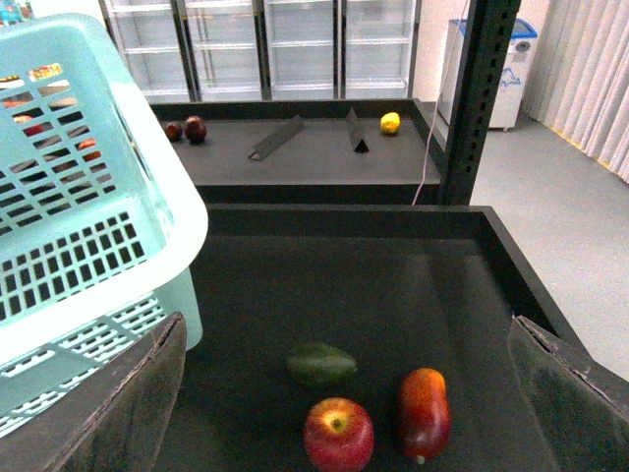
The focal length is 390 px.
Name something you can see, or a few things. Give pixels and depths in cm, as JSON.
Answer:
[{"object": "elongated red-orange fruit", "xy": [426, 412], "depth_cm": 45.8}, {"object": "black post", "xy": [478, 97], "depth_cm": 71.2}, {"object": "dark green oval fruit", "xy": [320, 364], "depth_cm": 52.6}, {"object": "apple", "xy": [337, 433], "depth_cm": 42.6}]

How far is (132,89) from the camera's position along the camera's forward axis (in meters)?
0.27

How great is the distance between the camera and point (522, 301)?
63.8 cm

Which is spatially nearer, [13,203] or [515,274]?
[13,203]

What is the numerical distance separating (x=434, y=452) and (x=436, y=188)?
0.60 meters

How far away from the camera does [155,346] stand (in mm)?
83

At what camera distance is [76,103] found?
35.0 centimetres

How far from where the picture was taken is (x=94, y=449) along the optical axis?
64mm

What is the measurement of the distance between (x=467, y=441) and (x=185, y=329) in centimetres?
48.5

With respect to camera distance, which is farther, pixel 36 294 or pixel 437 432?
pixel 437 432

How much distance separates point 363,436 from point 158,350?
1.322 feet

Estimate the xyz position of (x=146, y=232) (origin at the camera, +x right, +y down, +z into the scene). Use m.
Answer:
(-0.175, -0.009, 0.408)

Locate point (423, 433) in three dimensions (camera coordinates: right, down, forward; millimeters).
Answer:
(124, 220, 444)

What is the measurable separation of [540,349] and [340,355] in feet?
1.55

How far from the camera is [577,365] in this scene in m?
0.08

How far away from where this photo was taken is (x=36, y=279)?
386 millimetres

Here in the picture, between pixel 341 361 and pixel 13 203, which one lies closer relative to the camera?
pixel 13 203

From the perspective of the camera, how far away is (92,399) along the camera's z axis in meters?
0.07
